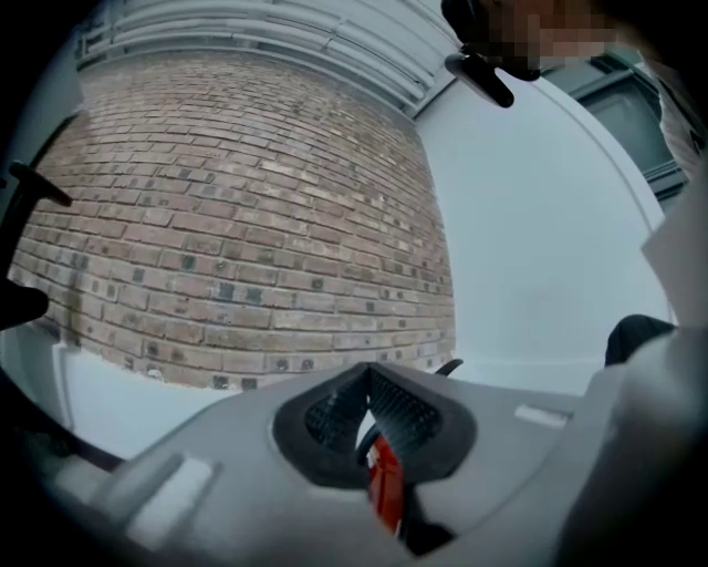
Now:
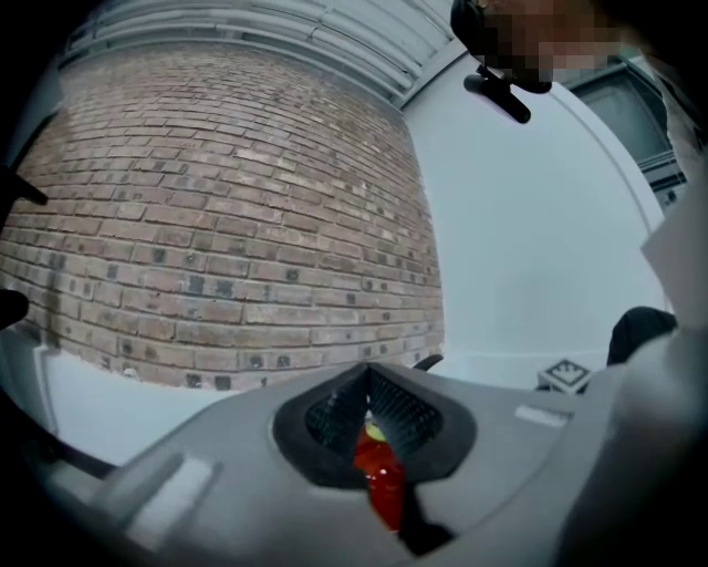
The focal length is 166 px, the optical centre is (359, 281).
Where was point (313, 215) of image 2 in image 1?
[336, 227]
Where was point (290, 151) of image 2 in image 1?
[312, 164]
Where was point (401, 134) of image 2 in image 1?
[414, 145]
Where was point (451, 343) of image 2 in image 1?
[463, 351]
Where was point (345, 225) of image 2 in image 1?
[365, 236]
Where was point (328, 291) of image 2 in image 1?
[349, 299]
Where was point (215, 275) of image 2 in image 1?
[244, 282]
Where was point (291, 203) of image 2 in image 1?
[315, 215]
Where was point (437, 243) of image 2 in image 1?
[449, 252]
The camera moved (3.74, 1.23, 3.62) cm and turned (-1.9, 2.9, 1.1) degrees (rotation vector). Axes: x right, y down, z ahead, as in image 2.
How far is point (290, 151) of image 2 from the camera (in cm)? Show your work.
Same point in image 1: (312, 164)
Lens distortion: too large to triangulate
Depth by eye ≈ 51.7 cm
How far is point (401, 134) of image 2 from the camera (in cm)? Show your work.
Same point in image 1: (414, 145)
Lens distortion: too large to triangulate
Depth by eye ≈ 105.5 cm
